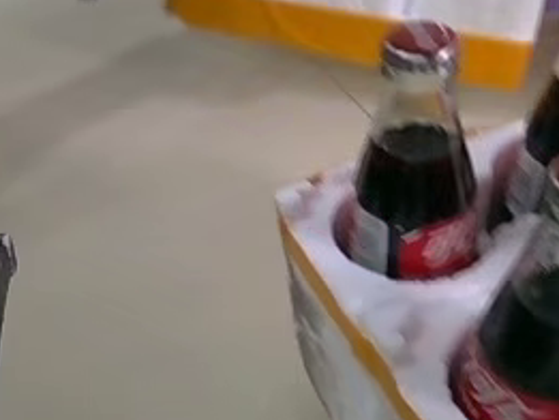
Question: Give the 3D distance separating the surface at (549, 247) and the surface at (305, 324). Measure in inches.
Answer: I get 5.5 inches.

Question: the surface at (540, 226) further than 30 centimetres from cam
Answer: No

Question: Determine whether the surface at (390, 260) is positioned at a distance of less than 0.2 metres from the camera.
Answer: No

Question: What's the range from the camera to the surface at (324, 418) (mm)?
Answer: About 395 millimetres from the camera.

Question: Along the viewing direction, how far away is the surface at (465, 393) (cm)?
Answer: Around 28.6 centimetres.

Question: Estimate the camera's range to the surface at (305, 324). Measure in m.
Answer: Somewhere near 0.370 metres.

